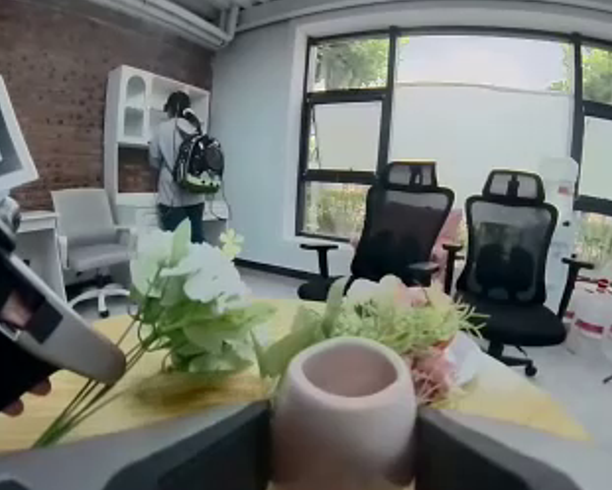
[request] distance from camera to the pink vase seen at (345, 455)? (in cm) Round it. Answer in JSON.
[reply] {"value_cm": 7}
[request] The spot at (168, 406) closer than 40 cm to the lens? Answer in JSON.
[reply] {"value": true}
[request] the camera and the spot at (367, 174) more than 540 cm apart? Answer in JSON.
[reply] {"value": false}
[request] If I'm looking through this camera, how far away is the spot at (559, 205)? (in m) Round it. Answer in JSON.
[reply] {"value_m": 1.56}
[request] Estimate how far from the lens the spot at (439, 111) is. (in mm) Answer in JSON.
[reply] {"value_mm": 2394}
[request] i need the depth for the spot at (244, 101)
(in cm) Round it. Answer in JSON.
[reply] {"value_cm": 308}
